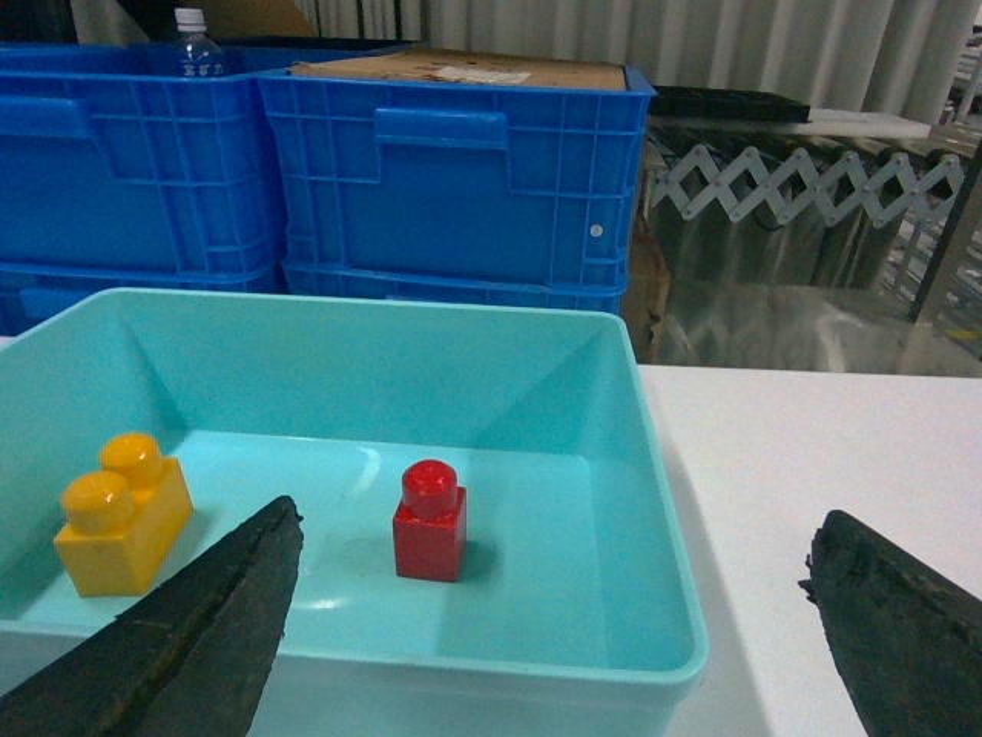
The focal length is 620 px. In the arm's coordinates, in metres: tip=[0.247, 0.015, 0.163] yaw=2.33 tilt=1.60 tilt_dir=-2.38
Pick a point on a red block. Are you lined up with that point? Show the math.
Red block: pixel (430, 521)
Where the gripper would land, going straight down: below the image
Offset right in the image ≈ -0.043 m
Offset up in the image ≈ 0.144 m
Image right, in the arm's axes = (cos(yaw), sin(yaw)) = (cos(2.33), sin(2.33)) = (-0.688, 0.725)
Image up, in the arm's axes = (-sin(yaw), cos(yaw)) = (-0.725, -0.688)
Move = offset right × image right + offset up × image up = -0.043 × (-0.688, 0.725) + 0.144 × (-0.725, -0.688) = (-0.075, -0.130) m
Goal = tip + move = (0.247, 0.015) + (-0.075, -0.130) = (0.172, -0.115) m
Length of the move = √((-0.075)² + (-0.130)²) = 0.150 m
Lined up (within 0.02 m)? 0.150 ≥ 0.02, so no
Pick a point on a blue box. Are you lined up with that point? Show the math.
Blue box: pixel (660, 507)
Where the gripper would land, going straight down: below the image
Offset right in the image ≈ 0.047 m
Offset up in the image ≈ 0.093 m
Image right, in the arm's axes = (cos(yaw), sin(yaw)) = (cos(2.33), sin(2.33)) = (-0.688, 0.725)
Image up, in the arm's axes = (-sin(yaw), cos(yaw)) = (-0.725, -0.688)
Move = offset right × image right + offset up × image up = 0.047 × (-0.688, 0.725) + 0.093 × (-0.725, -0.688) = (-0.100, -0.030) m
Goal = tip + move = (0.247, 0.015) + (-0.100, -0.030) = (0.147, -0.015) m
Length of the move = √((-0.100)² + (-0.030)²) = 0.104 m
Lined up (within 0.02 m)? 0.104 ≥ 0.02, so no
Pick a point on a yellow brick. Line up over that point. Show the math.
Yellow brick: pixel (123, 513)
Where the gripper would land, going straight down: below the image
Offset right in the image ≈ -0.180 m
Offset up in the image ≈ 0.133 m
Image right, in the arm's axes = (cos(yaw), sin(yaw)) = (cos(2.33), sin(2.33)) = (-0.688, 0.725)
Image up, in the arm's axes = (-sin(yaw), cos(yaw)) = (-0.725, -0.688)
Move = offset right × image right + offset up × image up = -0.180 × (-0.688, 0.725) + 0.133 × (-0.725, -0.688) = (0.027, -0.222) m
Goal = tip + move = (0.247, 0.015) + (0.027, -0.222) = (0.274, -0.207) m
Length of the move = √(0.027² + (-0.222)²) = 0.224 m
Lined up before moving (within 0.02 m)? 0.224 ≥ 0.02, so no
